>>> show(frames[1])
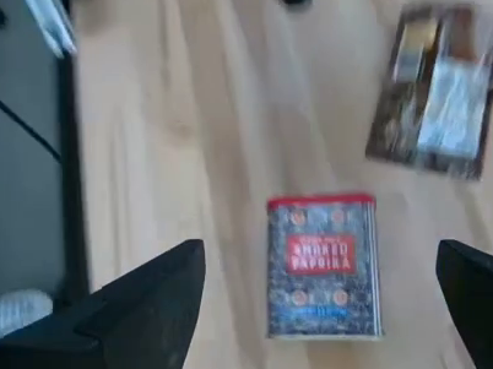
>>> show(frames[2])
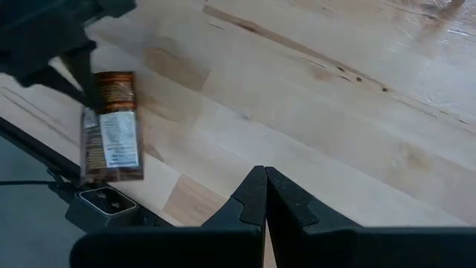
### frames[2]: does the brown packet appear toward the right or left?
left

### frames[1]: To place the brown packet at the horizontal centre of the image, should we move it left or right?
left

